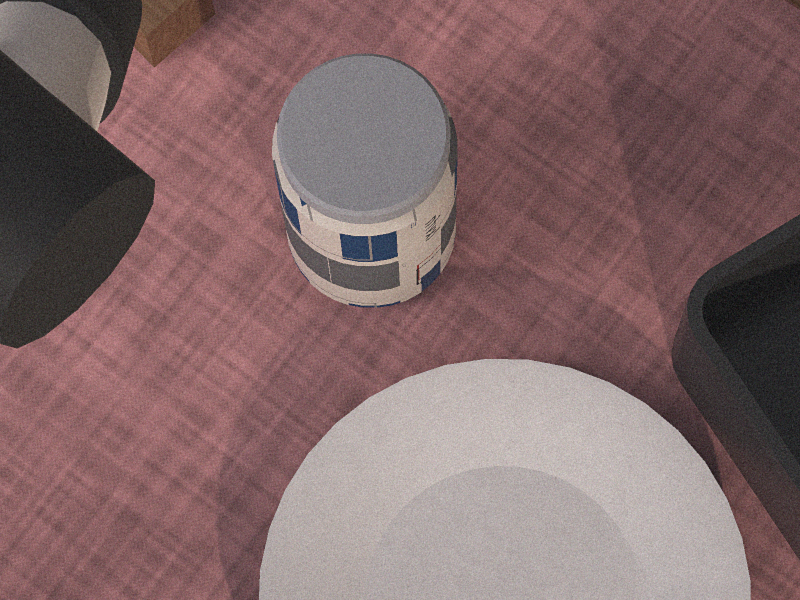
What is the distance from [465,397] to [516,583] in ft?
0.306

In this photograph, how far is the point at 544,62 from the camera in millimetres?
1277

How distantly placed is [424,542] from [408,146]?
207mm

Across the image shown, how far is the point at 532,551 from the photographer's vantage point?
3.942 ft

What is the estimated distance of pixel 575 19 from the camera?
1283 millimetres

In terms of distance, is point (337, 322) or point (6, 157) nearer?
point (6, 157)

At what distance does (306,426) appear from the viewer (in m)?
1.225

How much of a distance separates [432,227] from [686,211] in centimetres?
16.4

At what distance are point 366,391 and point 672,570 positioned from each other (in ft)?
0.571

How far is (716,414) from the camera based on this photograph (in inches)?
47.05

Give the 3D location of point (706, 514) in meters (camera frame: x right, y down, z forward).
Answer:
(0.147, 0.103, 1.191)

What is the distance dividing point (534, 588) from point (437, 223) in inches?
7.29

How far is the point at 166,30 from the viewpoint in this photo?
125.3cm

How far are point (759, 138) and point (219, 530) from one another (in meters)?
0.338

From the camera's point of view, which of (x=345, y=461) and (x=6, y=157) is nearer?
(x=6, y=157)

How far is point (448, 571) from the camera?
3.935ft

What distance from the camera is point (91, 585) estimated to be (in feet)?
3.951

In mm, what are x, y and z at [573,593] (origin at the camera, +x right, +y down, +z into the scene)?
(84, 141, 1195)

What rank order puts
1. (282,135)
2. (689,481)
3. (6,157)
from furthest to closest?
(689,481) → (282,135) → (6,157)

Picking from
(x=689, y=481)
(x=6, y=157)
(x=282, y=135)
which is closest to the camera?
(x=6, y=157)

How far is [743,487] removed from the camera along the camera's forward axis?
47.75 inches

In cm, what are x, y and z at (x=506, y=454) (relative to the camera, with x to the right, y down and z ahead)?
(5.2, 7.5, 121.3)
